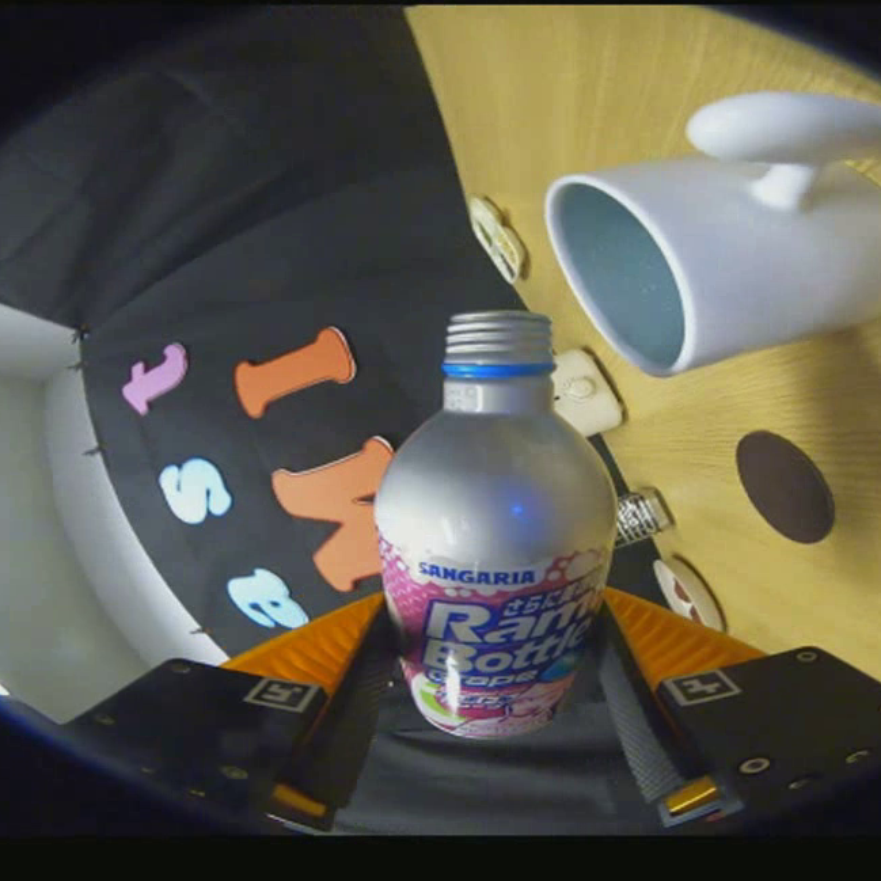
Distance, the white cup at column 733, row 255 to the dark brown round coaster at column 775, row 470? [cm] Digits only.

21.6

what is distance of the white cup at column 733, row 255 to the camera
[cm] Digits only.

7.9

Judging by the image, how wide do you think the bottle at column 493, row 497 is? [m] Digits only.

0.059

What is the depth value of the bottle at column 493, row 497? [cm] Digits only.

9.4

